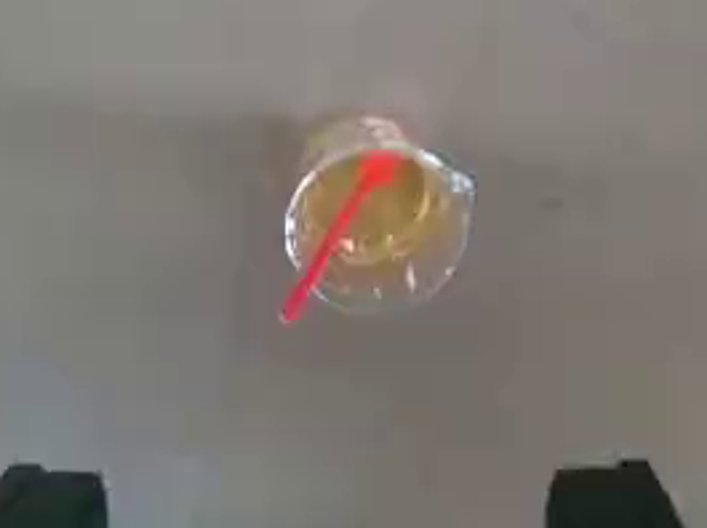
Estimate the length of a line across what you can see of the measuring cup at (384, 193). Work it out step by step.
True span ≈ 8.9 cm
Opposite edges: (352, 310), (402, 130)
Span in the image = √((402 − 352)² + (310 − 130)²) = 187 px
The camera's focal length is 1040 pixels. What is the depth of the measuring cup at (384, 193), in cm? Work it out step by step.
Depth = focal length × true span / span in the image = 1040 × 8.9 / 187 = 49.5 cm
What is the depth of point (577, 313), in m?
0.565
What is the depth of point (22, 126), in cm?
51.7
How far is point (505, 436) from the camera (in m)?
0.578
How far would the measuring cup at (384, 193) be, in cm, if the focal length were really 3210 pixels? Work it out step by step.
Depth = focal length × true span / span in the image = 3210 × 8.9 / 187 = 152.8 cm
